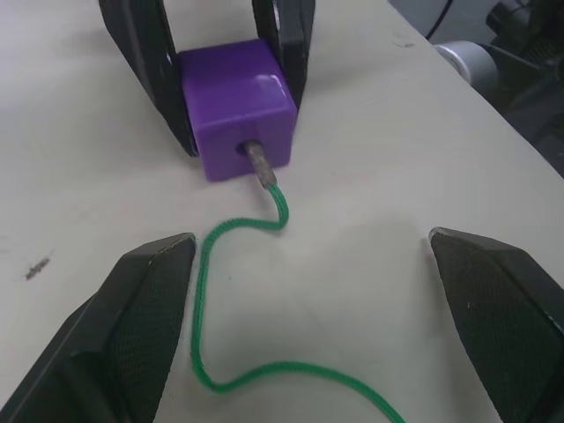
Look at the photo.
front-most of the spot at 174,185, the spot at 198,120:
The spot at 198,120.
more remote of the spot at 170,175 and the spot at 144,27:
The spot at 170,175.
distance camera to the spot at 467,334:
8.1 cm.
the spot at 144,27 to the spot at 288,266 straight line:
7.5 cm.
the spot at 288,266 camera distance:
10.3 cm.
